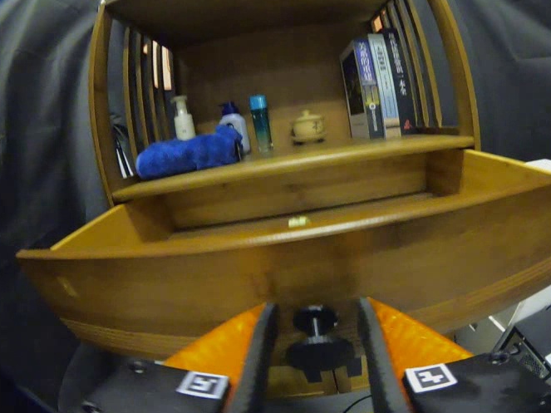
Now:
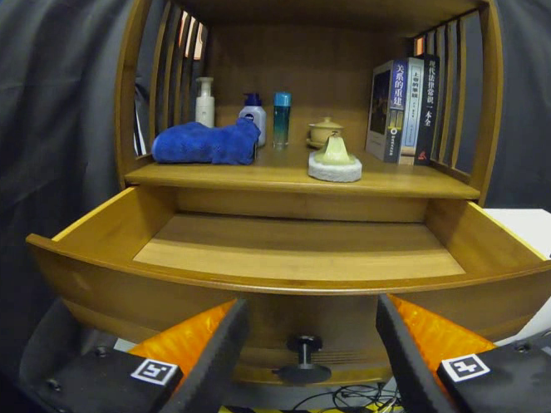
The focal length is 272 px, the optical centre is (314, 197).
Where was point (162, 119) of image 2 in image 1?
[144, 145]
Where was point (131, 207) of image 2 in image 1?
[124, 223]
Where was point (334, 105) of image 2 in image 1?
[310, 100]
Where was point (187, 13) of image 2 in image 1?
[147, 37]
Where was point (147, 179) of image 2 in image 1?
[134, 192]
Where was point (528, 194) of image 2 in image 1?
[528, 150]
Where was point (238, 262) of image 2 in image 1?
hidden
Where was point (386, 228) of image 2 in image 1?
[392, 203]
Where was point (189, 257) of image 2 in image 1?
hidden
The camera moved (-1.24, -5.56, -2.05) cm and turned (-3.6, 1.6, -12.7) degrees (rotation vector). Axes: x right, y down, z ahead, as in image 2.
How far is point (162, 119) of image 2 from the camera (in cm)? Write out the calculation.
Same point in image 1: (144, 145)
Lens distortion: too large to triangulate
Depth ≈ 43.6 cm
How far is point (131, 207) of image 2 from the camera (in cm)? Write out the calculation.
Same point in image 1: (124, 223)
Lens distortion: too large to triangulate
Depth ≈ 33.3 cm
